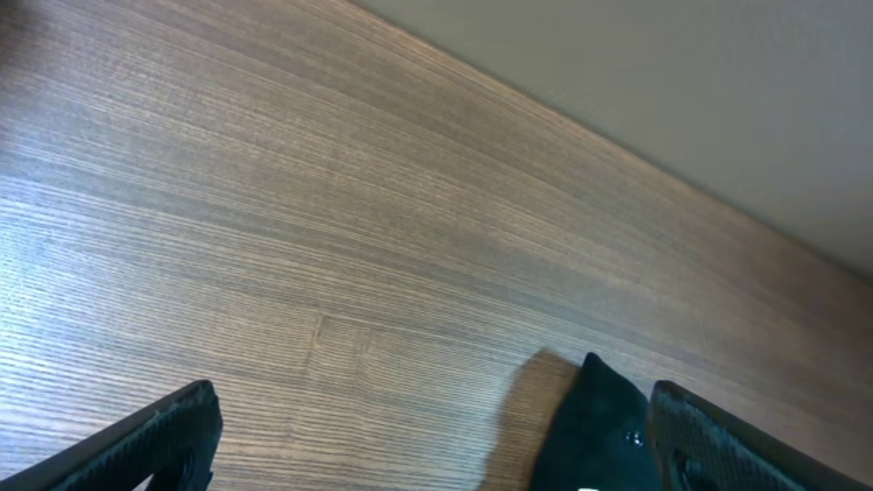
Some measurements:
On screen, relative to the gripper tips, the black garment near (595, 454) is lower.
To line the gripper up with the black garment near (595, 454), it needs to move 13.4 centimeters to the right.
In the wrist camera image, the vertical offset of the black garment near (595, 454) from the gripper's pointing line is 25.0 centimeters down.
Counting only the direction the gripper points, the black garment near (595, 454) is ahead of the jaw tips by 18.7 centimeters.
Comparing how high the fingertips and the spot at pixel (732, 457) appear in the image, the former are higher.
